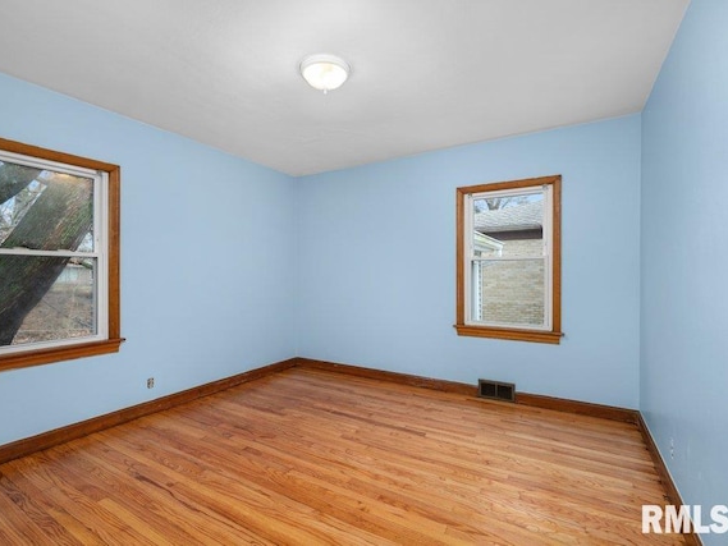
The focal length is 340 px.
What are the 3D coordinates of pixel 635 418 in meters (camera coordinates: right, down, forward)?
(2.37, 1.28, 3.05)

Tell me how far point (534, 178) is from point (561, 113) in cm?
62

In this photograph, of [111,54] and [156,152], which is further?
[156,152]

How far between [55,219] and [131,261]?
619 mm

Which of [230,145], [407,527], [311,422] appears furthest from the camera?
[230,145]

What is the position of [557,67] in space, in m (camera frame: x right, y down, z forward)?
(1.33, -1.42, 2.38)

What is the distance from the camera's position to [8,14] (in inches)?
70.8

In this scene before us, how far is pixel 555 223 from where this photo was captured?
339 centimetres

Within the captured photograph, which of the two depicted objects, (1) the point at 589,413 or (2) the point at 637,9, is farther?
(1) the point at 589,413

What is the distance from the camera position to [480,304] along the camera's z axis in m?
3.88

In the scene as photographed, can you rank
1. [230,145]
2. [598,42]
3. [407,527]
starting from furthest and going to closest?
[230,145] > [598,42] > [407,527]

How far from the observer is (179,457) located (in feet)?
7.94

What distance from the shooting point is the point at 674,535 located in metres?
1.77

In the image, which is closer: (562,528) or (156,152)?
(562,528)

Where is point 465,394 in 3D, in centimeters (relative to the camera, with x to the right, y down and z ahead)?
(110, 133, 376)

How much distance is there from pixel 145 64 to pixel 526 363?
4113mm

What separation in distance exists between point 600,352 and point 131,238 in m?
4.47

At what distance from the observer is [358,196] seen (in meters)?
4.54

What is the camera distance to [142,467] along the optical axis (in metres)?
2.28

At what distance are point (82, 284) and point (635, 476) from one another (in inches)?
173

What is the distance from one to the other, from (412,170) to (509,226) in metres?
1.31

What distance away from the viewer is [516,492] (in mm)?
2084

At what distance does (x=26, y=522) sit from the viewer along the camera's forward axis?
1761 millimetres
